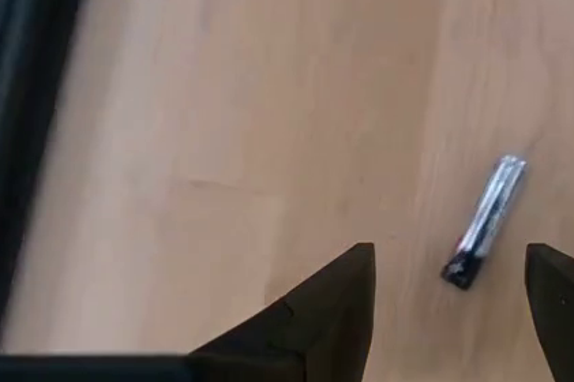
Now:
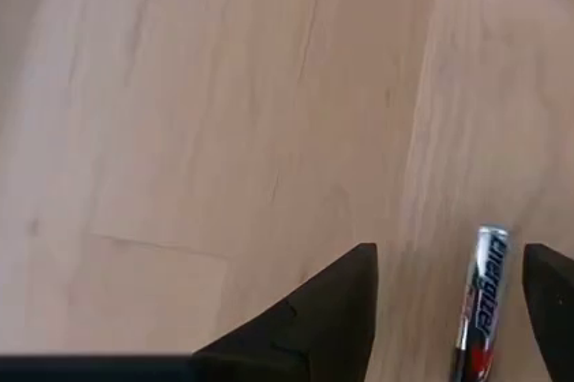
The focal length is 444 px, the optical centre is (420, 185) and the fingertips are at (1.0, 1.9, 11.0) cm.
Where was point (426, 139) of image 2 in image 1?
[444, 91]
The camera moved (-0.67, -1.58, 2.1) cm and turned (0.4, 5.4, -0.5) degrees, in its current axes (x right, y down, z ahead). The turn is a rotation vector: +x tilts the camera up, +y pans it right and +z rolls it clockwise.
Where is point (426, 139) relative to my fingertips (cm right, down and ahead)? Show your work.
Same point in image 1: (444, 91)
Lens distortion: small
Corrected for the turn = (444, 91) rotated by (-0.4, -5.4, 0.5) degrees = (403, 94)
Disparity in y = 94 − 139 = -45 px
Pixels from centre = 94 − 185 = -91 px
Depth = (focal length × move down − pixels from centre × move ahead) / disparity = (444 × (-1.58) − (-91) × 2.1) / (-45) = (-701.52 − (-191.1)) / (-45) = -510.42 / (-45) = 11.3 cm
Right of the camera = (x − centre x) × depth / focal length = (426 − 420) × 11.3 / 444 = 0.2 cm
Down from the camera = (y − centre y) × depth / focal length = (139 − 185) × 11.3 / 444 = -1.2 cm
Offset = (right, down, depth) − fingertips = (0.2, -1.2, 11.3) − (1.0, 1.9, 11.0) = (-0.8, -3.1, 0.3) cm
Would closing now pinch that exact spot? no
